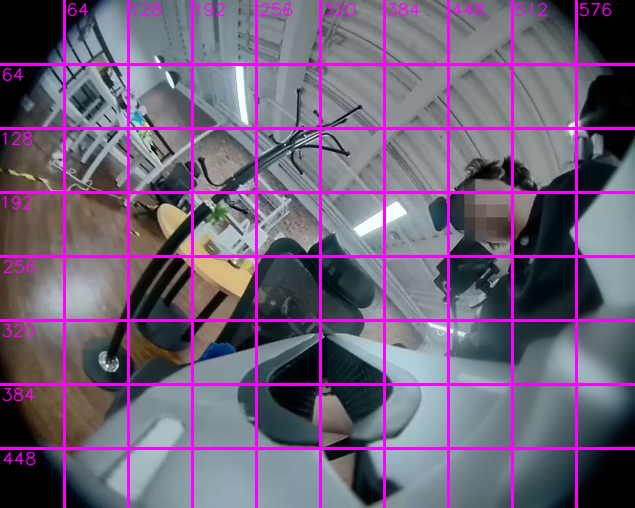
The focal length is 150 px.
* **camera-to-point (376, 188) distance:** 227 cm.
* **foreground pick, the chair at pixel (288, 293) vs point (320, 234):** The chair at pixel (288, 293).
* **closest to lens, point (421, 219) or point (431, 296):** Point (421, 219).
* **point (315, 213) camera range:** 321 cm.
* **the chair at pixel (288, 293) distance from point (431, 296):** 367 cm.
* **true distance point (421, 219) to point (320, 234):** 200 cm.
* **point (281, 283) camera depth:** 44 cm.
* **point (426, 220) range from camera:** 201 cm.
